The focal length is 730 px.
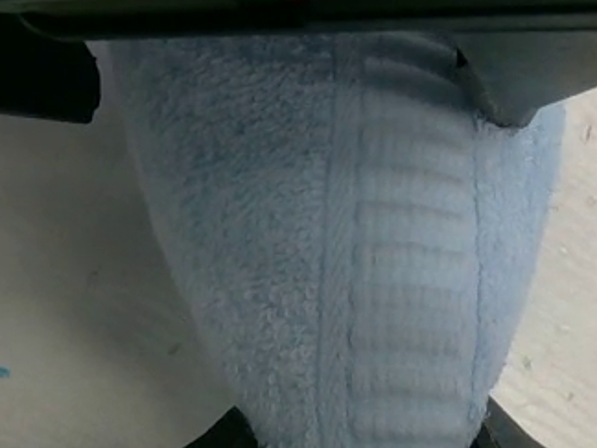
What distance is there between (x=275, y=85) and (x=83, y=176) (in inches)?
3.08

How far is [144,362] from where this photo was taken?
163 millimetres

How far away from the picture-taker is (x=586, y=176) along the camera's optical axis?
189 mm

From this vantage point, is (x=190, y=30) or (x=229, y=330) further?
(x=229, y=330)

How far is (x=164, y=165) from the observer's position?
0.12 meters

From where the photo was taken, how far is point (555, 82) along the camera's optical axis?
81 millimetres

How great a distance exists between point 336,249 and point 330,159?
0.01 meters

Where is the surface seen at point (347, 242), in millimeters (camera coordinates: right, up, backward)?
(7, -3, -103)

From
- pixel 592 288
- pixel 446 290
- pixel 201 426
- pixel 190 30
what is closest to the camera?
pixel 190 30

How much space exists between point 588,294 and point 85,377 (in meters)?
0.12

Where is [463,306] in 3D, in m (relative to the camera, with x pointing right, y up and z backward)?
(0.024, -0.012, -0.105)

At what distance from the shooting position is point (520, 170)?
0.12 metres

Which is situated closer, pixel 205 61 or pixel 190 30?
pixel 190 30

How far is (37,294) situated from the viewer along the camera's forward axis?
0.16m

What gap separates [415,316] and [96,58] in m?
0.11

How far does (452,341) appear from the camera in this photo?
0.10m

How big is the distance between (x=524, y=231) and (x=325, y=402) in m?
0.04

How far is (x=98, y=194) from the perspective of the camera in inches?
6.77

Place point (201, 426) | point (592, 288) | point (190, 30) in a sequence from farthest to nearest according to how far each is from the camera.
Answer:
point (592, 288) → point (201, 426) → point (190, 30)

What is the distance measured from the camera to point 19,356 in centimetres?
16.0

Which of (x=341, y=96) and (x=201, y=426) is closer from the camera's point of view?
(x=341, y=96)

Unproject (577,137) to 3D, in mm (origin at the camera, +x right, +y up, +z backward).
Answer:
(75, 23, -192)
